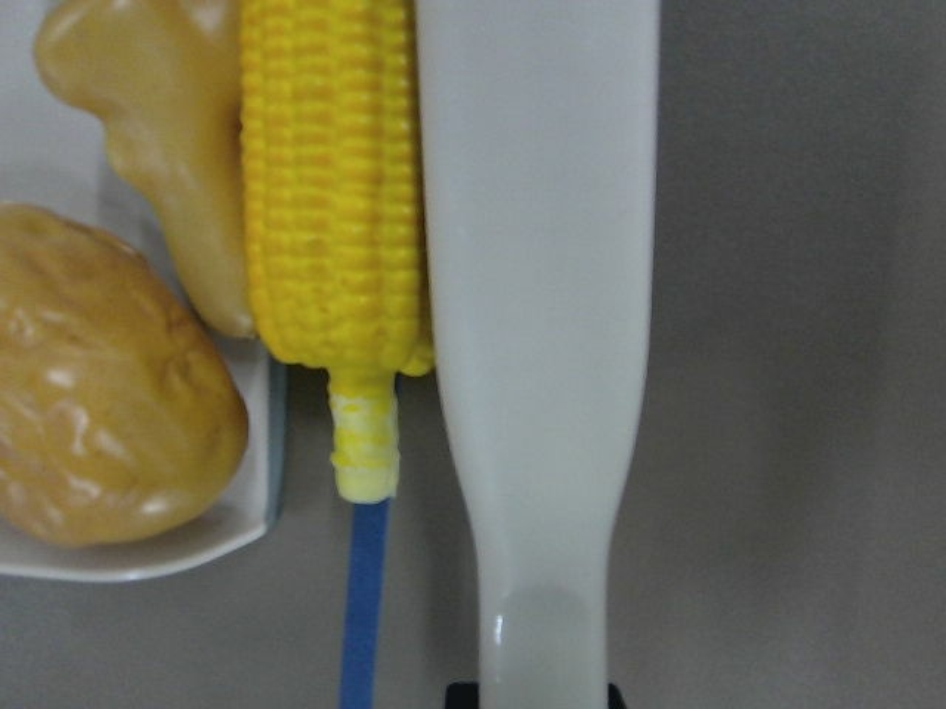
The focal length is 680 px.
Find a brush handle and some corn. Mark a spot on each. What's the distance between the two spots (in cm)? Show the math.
Brush handle: pixel (540, 89), depth ≈ 10.8 cm
Corn: pixel (336, 269), depth ≈ 13.3 cm
Difference in the image plane ≈ 4.5 cm
Depth difference = 13.3 - 10.8 = 2.5 cm
Straight-line distance = √(difference in the image plane² + depth difference²) = √(4.5² + 2.5²) = 5.1 cm
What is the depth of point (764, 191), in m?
0.160
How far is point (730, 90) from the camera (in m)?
0.157
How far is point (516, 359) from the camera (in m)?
0.118
